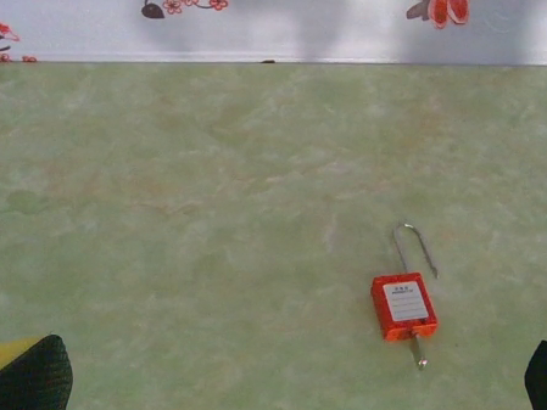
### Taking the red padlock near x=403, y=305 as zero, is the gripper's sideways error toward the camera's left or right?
left

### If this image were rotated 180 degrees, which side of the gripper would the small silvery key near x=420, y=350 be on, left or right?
left

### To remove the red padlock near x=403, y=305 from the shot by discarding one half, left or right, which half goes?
right

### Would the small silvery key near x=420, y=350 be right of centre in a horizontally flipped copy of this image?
no

